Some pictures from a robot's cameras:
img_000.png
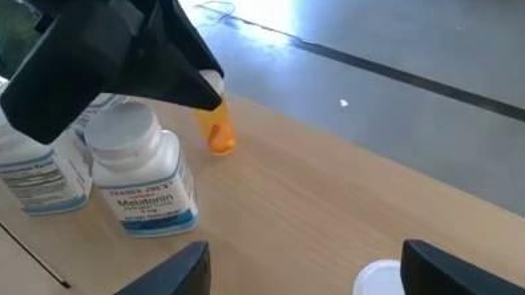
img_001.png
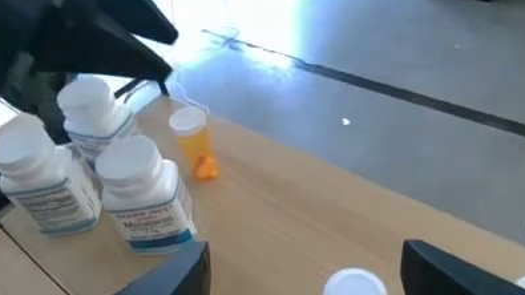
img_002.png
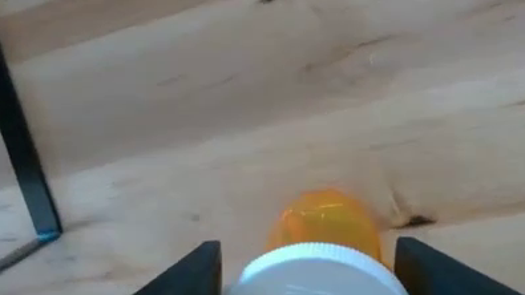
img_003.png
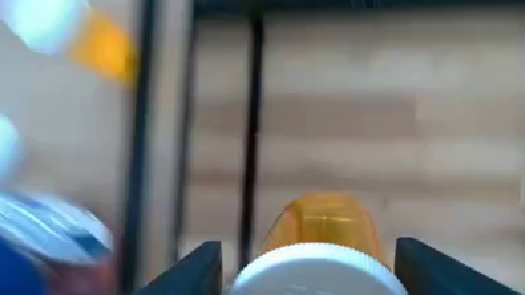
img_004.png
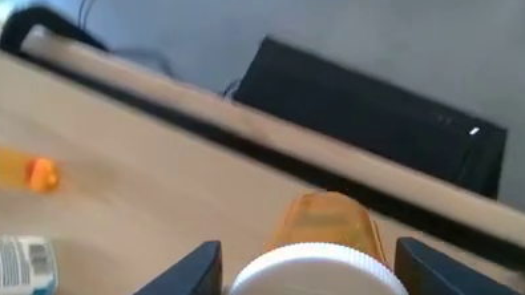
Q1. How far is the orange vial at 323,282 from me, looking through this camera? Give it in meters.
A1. About 0.079 m

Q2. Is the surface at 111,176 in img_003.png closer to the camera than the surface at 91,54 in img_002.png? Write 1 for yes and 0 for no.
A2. 0

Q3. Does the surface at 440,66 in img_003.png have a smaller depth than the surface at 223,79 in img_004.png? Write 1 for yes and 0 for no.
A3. 1

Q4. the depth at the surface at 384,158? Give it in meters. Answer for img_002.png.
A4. About 0.149 m

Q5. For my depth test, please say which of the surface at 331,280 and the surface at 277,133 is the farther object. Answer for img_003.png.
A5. The surface at 277,133

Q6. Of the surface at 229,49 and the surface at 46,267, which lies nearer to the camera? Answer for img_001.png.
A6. The surface at 46,267

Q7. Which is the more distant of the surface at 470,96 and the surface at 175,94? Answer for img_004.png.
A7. The surface at 470,96

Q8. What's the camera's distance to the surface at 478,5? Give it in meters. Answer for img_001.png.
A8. About 2.381 m

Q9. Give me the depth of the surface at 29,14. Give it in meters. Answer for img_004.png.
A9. About 0.330 m

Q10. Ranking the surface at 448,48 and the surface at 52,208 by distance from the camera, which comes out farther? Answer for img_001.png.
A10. The surface at 448,48

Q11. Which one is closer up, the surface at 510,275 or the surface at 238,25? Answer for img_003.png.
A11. The surface at 510,275

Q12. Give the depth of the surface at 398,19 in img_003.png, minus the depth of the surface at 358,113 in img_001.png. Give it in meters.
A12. -1.536 m

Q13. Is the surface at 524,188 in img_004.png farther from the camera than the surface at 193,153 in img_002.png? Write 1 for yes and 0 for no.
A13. 1

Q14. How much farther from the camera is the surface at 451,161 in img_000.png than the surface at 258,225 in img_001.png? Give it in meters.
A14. 1.203 m

